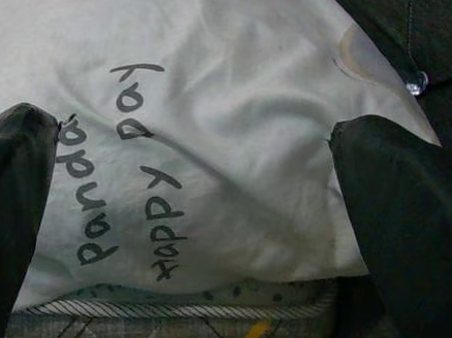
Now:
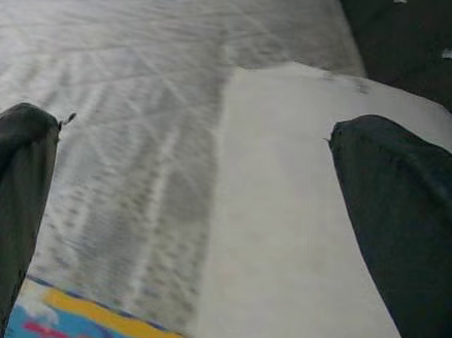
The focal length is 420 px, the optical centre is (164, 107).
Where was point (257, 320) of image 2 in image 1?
[9, 34]
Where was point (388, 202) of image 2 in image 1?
on the gripper
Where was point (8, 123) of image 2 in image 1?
on the gripper
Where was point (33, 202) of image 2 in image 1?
on the gripper
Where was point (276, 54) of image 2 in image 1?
out of view
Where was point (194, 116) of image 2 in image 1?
out of view
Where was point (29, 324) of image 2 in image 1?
out of view
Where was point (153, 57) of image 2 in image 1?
out of view
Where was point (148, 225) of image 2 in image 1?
out of view
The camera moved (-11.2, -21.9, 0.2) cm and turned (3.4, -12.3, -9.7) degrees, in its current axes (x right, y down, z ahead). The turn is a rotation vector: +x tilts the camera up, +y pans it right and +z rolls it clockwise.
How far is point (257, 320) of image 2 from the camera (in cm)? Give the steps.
Match in image 1: (9, 34)
Lens distortion: small
Without the rotation = (9, 34) rotated by (-3.4, 12.3, 9.7) degrees = (117, 46)
Shift in y = 46 - 320 = -274 px
Pixels from centre = 46 - 107 = -61 px
Depth = (focal length * move down - pixels from centre * move ahead) / shift = (420 * (-21.9) - (-61) * 0.2) / (-274) = (-9198 - (-12.2)) / (-274) = -9185.8 / (-274) = 33.5 cm
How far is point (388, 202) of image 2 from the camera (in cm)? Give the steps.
Match in image 1: it moves with the camera, so can't triangulate
Depth by eye ≈ 7.9 cm
